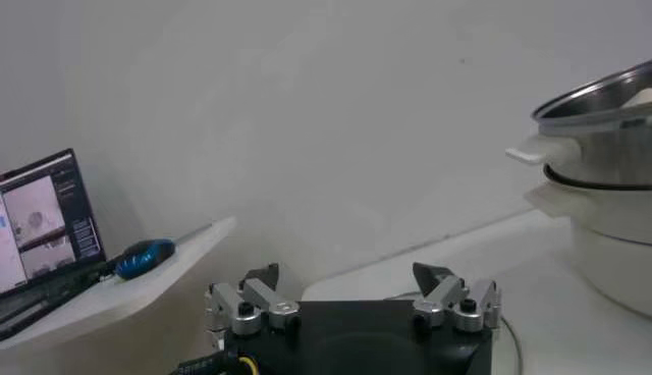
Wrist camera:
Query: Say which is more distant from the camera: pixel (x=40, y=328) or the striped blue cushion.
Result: This photo doesn't show any striped blue cushion.
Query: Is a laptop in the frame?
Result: Yes
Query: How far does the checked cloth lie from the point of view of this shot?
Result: No checked cloth in view, so I can't say.
